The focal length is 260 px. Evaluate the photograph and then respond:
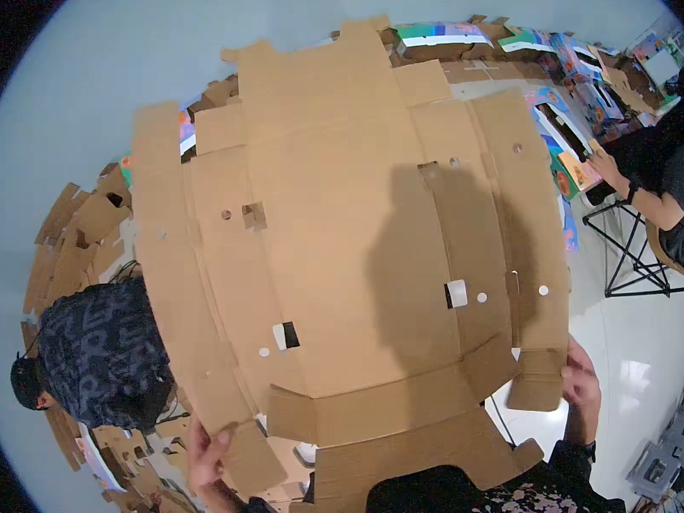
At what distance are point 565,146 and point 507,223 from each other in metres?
0.614

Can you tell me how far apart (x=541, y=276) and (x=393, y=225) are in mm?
227

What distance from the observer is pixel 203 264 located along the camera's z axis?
322 mm

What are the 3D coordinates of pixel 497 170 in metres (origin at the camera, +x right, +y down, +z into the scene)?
(0.213, -0.124, 0.306)

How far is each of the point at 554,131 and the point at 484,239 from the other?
0.668 metres

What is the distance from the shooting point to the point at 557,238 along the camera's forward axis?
0.263 m

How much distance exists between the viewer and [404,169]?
0.352 m

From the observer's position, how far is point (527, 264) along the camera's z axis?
300 mm

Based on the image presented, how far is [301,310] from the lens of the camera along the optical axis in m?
0.367

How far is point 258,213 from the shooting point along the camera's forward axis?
353 mm

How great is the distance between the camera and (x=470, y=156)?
1.051 feet

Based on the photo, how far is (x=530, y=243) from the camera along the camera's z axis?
293mm

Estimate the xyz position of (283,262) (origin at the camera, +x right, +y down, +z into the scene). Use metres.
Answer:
(-0.082, 0.007, 0.364)

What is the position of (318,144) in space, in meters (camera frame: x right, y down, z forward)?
(-0.036, -0.164, 0.361)

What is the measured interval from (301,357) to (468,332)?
25.3cm

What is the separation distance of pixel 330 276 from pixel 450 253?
17.4 centimetres

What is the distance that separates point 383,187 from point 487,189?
0.149m

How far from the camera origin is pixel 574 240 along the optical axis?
29.07 inches
